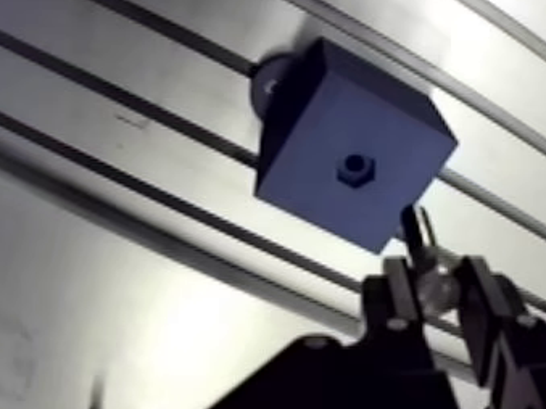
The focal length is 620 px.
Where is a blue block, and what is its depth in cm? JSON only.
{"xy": [356, 137], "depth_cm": 29.3}
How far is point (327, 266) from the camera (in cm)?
41.4
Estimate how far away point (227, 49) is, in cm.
33.6
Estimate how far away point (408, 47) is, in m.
0.342
